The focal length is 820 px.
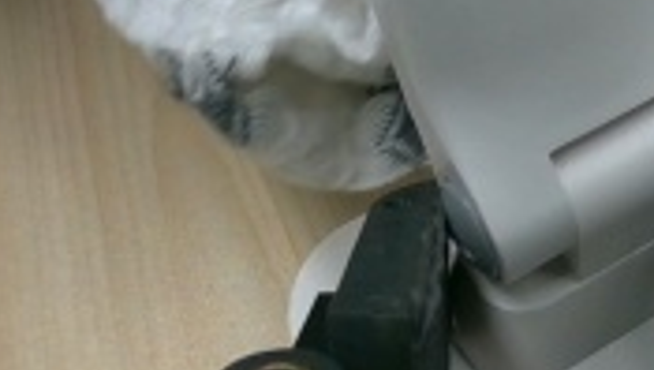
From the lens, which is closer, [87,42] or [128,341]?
[128,341]

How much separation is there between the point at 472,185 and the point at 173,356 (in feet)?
0.26

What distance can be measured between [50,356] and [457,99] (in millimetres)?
98

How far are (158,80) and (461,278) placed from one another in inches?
4.35

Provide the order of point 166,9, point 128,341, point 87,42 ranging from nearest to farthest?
point 166,9 → point 128,341 → point 87,42

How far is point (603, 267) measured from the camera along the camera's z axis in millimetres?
85

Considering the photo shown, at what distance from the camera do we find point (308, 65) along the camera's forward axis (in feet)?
0.34

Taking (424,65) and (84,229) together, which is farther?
(84,229)

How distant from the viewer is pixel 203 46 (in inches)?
4.32

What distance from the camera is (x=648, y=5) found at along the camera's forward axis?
74 mm

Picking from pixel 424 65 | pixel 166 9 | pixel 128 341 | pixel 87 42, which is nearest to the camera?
pixel 424 65

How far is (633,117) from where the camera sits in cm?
7.9

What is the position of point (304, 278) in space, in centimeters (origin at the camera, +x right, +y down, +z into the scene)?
(-0.3, 1.6, 14.1)

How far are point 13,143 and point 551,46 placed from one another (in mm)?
135

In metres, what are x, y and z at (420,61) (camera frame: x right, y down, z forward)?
(0.009, -0.011, 0.074)

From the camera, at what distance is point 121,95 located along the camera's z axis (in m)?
0.18

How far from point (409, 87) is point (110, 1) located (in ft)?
0.20

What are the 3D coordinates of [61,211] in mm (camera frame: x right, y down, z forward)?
(-48, 5, 166)

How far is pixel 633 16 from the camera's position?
7.4 centimetres

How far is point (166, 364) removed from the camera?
14.0 cm

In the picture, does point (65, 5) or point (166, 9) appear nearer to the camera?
point (166, 9)

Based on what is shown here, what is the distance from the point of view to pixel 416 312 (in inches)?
2.76
